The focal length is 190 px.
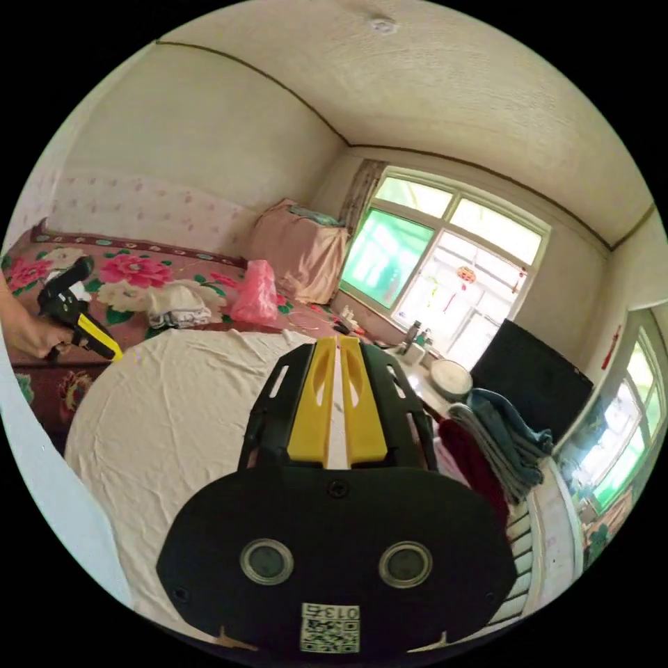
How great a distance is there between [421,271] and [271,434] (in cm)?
198.4

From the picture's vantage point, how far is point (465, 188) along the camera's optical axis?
1.293 meters

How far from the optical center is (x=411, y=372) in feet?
4.081

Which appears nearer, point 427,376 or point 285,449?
point 285,449

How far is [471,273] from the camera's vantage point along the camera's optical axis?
1443mm

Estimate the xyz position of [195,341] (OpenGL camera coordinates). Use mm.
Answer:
(-432, -2, -523)

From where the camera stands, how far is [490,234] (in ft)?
4.167

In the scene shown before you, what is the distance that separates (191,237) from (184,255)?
31.6 cm

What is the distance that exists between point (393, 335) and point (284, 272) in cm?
113.9

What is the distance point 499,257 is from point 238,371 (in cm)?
206.7

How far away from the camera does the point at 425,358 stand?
4.828 ft

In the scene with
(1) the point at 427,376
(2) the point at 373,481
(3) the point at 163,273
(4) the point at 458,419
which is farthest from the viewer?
(1) the point at 427,376

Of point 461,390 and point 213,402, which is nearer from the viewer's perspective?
point 213,402

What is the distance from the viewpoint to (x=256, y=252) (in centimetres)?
185.9

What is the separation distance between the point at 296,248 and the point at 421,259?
1.188 meters

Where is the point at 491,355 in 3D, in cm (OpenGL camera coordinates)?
(116.0, -10.6, -114.9)

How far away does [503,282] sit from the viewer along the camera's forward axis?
1279 millimetres

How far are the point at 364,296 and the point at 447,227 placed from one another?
1.086m

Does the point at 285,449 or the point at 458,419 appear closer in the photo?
the point at 285,449

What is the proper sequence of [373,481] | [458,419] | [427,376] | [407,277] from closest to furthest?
1. [373,481]
2. [458,419]
3. [427,376]
4. [407,277]

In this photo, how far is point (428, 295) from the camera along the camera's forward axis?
5.535ft

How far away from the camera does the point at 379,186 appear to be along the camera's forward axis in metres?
1.803

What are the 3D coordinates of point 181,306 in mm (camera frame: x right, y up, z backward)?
(-570, 129, -597)
